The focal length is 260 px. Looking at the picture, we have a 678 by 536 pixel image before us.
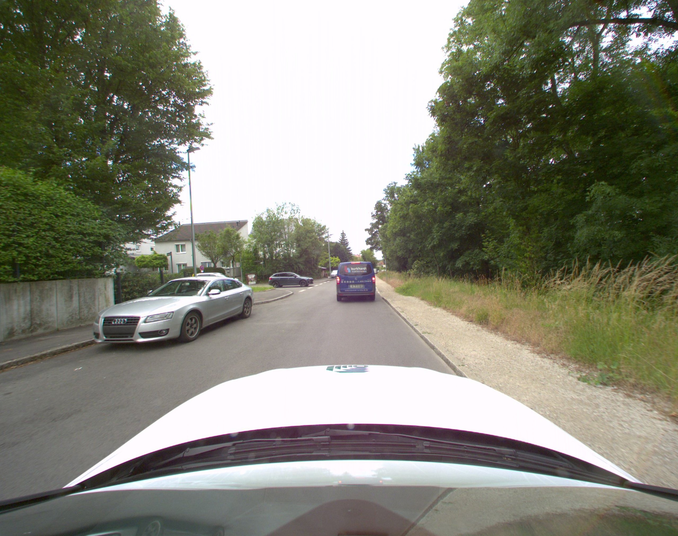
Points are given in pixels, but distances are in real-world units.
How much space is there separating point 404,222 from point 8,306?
20313 mm

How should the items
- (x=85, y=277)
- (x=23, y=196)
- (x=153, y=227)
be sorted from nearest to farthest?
(x=23, y=196)
(x=85, y=277)
(x=153, y=227)

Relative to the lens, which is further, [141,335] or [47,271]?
[47,271]

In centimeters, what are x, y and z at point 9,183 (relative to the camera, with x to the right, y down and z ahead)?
(-741, -187, 594)

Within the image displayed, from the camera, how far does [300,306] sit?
431 inches

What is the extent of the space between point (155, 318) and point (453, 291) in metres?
9.09

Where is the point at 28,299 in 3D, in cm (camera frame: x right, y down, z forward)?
(-698, 69, 592)

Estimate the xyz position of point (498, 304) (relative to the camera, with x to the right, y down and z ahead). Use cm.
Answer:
(402, 90, 636)

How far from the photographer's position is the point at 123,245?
845 cm

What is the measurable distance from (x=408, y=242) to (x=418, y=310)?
43.2ft

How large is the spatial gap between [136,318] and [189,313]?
0.89 metres

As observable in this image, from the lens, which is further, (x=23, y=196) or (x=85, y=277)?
(x=85, y=277)

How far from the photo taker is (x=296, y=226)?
4069 centimetres

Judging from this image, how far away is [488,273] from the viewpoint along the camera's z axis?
1887 cm

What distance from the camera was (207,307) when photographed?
626 centimetres

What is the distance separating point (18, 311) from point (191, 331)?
12.5ft

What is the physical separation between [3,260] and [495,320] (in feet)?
34.5

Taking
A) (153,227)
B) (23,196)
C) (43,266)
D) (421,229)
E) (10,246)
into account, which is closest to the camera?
(10,246)

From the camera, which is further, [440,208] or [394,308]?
[440,208]

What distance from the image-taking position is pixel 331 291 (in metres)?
18.1

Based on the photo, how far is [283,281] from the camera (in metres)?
24.5

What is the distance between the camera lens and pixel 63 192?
22.7 ft

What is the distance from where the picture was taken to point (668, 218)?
6239mm
